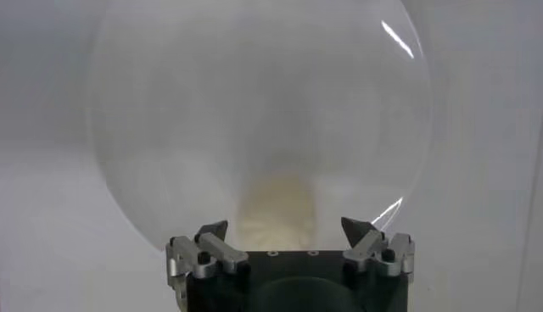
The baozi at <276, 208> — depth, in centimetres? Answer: 27.4 centimetres.
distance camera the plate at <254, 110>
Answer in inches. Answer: 10.1 inches.
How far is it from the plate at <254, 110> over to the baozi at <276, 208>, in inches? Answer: 3.8 inches.
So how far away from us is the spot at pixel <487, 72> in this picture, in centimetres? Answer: 30.7 centimetres.
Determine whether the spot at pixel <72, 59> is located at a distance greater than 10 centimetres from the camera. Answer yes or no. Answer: Yes.
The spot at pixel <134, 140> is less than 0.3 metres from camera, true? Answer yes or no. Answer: Yes.
